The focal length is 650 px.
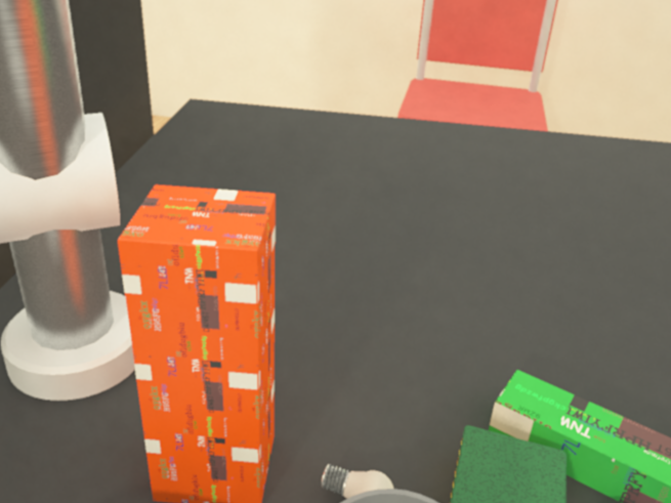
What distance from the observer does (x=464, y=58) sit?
7.190 ft

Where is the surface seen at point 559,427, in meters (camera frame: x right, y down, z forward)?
(0.162, 0.127, 0.481)

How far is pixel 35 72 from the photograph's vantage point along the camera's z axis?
381 mm

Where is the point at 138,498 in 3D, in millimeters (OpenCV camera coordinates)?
(-136, 170, 454)

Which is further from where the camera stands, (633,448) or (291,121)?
(291,121)

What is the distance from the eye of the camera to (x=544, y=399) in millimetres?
505

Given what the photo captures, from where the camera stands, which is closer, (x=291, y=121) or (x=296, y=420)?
(x=296, y=420)

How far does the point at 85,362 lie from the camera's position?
20.22 inches

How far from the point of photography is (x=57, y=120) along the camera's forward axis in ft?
1.36

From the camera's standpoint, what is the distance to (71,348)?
52.5cm

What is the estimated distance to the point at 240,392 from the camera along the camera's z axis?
0.39m

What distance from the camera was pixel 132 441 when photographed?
495 mm

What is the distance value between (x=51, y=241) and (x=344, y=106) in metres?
2.49

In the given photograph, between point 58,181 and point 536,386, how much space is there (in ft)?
1.26

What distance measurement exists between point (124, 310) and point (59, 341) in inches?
2.57

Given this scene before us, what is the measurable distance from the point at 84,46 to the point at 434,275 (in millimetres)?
591

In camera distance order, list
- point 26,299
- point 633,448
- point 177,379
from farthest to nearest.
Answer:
point 26,299, point 633,448, point 177,379
